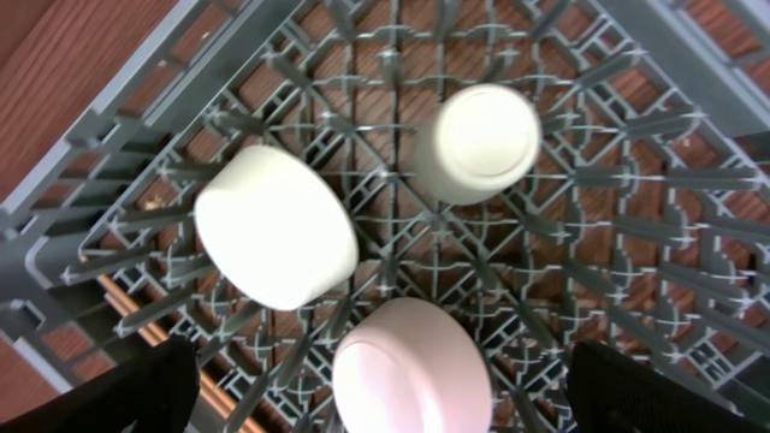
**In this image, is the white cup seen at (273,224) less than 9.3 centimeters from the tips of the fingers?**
No.

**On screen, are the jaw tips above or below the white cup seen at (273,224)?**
Below.

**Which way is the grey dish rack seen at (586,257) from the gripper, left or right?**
Right.

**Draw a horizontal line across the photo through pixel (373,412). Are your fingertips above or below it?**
Above.

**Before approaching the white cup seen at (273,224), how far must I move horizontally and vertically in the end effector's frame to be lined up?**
2.5 inches to the left; 1.2 inches down.

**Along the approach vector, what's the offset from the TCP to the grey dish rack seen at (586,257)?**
8.6 inches.

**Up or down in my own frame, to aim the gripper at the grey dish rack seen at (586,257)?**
Down.

